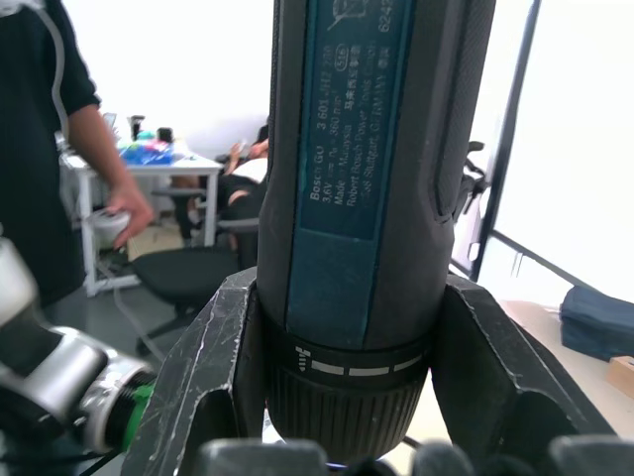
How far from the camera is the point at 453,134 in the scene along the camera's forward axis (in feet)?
0.20

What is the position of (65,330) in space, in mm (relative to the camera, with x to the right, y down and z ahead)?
(-193, 71, 294)

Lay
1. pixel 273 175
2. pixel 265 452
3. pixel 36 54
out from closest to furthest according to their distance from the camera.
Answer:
1. pixel 265 452
2. pixel 273 175
3. pixel 36 54

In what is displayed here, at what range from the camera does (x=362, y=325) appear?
69 millimetres

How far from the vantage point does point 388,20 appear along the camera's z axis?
0.182 ft

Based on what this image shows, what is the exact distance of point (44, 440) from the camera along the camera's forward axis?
25.0 centimetres

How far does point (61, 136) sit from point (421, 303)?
0.87 metres

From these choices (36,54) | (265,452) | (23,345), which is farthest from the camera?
(36,54)

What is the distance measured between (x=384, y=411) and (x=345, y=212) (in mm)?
44

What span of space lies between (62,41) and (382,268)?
862 mm

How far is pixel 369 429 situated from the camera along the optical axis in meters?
0.08

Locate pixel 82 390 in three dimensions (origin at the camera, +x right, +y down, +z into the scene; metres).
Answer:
(-0.163, 0.105, 0.267)

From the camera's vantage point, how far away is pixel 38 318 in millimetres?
269

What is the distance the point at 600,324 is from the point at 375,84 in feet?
2.18

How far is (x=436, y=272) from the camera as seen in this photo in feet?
0.23

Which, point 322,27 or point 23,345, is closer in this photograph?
point 322,27

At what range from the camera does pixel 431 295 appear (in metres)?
0.07

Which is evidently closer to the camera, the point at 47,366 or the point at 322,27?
the point at 322,27

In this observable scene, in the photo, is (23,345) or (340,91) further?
(23,345)

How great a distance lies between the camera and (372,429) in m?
0.08

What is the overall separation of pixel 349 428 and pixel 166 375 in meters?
0.04

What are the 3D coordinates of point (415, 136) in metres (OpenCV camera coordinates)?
(0.015, -0.015, 0.059)

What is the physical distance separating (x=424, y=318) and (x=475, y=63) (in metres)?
0.04
